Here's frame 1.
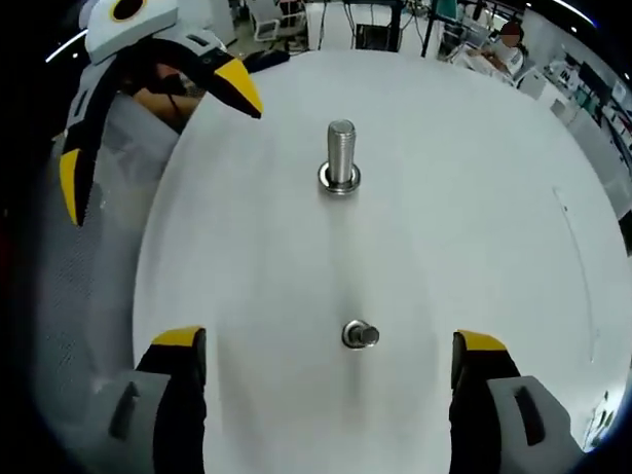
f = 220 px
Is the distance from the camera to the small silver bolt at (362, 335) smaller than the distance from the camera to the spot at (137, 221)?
yes
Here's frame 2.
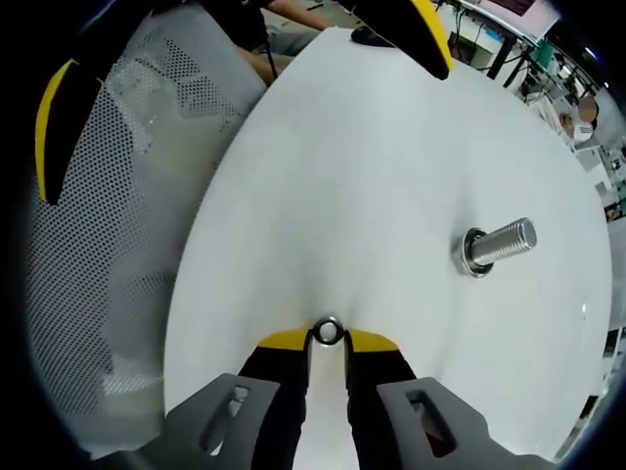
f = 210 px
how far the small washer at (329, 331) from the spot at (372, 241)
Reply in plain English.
6.6 cm or so.
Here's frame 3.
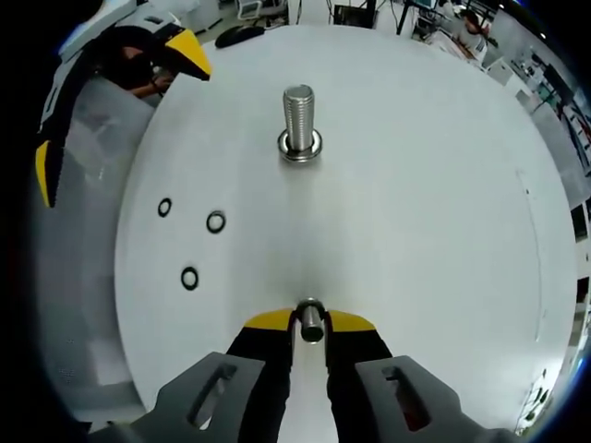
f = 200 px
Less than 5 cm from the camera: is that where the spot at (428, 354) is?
no
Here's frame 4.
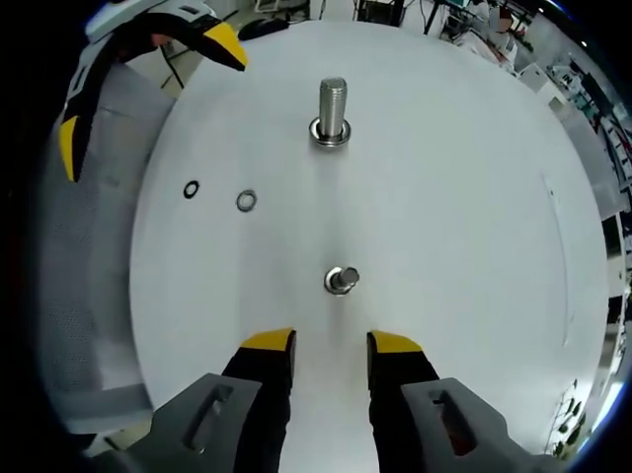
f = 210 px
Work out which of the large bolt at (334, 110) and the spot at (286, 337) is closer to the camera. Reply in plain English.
That would be the spot at (286, 337).
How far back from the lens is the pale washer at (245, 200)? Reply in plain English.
Approximately 16.2 cm.
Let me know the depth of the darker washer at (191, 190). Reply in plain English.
Roughly 16.5 cm.
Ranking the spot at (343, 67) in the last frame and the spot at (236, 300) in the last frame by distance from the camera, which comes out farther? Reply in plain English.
I'd go with the spot at (343, 67) in the last frame.
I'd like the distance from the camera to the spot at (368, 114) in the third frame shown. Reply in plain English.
About 17.5 cm from the camera.
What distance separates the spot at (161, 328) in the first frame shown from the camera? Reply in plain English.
Its depth is about 14.6 cm.
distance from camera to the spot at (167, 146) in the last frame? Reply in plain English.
18.1 cm or so.
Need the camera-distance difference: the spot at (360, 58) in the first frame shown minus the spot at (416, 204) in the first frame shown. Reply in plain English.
by 16.7 cm
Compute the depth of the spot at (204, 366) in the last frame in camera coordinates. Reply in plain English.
12.9 cm or so.
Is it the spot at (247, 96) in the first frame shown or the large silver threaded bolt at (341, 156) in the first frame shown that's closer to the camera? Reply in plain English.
That would be the spot at (247, 96) in the first frame shown.
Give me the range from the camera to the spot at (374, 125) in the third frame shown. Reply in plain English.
Its depth is about 17.1 cm.
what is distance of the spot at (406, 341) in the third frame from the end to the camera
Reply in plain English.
Roughly 11.9 cm from the viewpoint.
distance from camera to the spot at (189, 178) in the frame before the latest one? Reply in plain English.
About 16.0 cm from the camera.
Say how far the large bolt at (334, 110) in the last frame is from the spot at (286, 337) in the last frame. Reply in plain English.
Roughly 15.1 cm.
